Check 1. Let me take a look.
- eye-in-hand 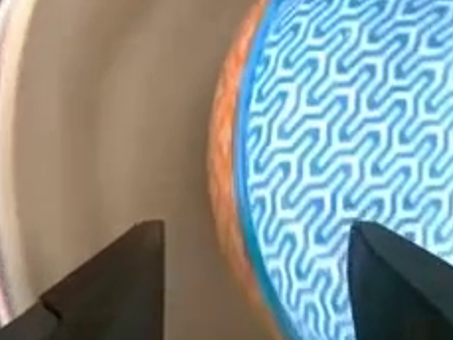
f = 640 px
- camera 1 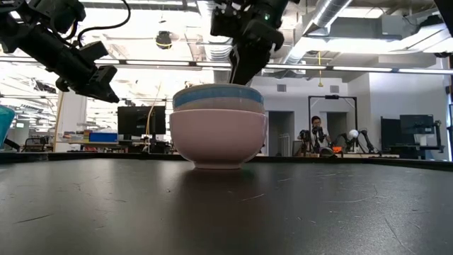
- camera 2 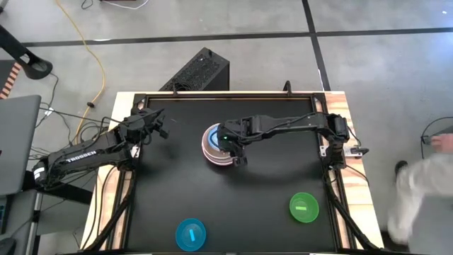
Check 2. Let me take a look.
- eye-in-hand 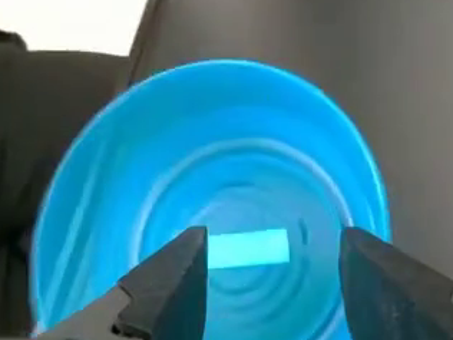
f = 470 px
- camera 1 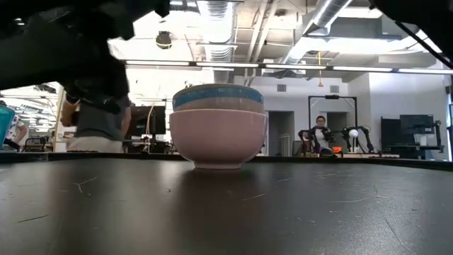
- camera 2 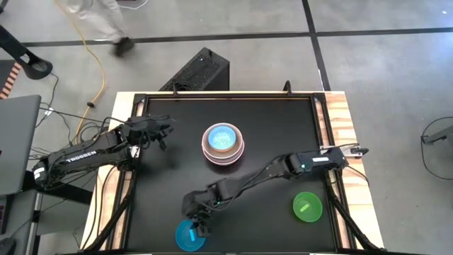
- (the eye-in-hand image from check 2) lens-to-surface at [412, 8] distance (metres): 0.210
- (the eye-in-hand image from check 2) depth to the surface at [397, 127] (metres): 0.194
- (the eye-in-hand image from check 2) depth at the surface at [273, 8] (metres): 0.239
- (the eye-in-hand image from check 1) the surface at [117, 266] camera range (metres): 0.084
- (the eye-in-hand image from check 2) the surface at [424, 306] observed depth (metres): 0.069
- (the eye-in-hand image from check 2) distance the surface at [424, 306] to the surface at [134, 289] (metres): 0.044
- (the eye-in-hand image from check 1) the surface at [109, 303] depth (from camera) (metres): 0.073
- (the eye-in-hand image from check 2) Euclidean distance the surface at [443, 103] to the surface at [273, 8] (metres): 0.099
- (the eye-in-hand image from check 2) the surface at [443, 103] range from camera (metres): 0.191
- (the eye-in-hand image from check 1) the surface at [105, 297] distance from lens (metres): 0.075
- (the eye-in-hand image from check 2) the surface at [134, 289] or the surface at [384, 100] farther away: surface at [384, 100]
